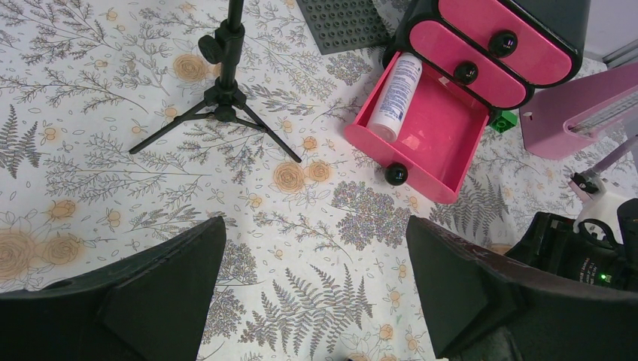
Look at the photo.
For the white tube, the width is 0.040 meters.
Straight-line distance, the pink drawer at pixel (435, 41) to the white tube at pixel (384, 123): 0.129 meters.
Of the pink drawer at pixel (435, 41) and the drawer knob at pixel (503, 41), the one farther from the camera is the pink drawer.
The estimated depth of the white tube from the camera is 0.410 meters.
